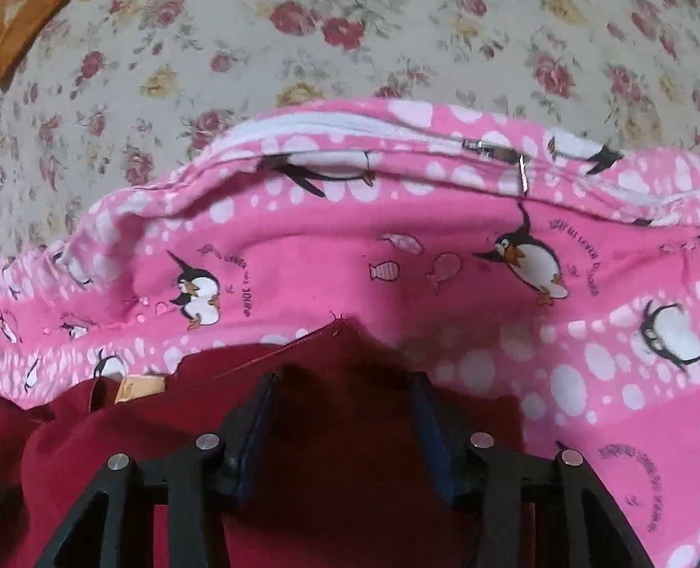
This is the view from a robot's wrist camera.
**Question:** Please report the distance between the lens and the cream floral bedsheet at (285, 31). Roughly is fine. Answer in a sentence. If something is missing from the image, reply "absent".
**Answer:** I'd say 13 centimetres.

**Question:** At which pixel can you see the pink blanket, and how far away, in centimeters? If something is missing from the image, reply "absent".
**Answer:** (387, 271), 14 centimetres

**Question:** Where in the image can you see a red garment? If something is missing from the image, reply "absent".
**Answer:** (336, 475)

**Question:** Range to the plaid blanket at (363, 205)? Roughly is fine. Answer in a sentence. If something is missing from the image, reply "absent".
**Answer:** absent

